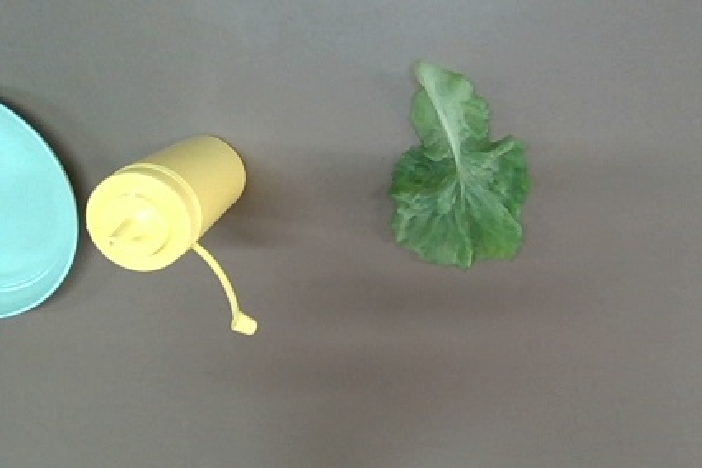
To crop this photo so the yellow squeeze bottle at <150, 213> stays in but the green lettuce leaf is cut off, which side should I trim from, left or right? Answer: right
If someone behind the camera can't find the yellow squeeze bottle at <150, 213>, should I say check to the left or right of the green lettuce leaf? Answer: left
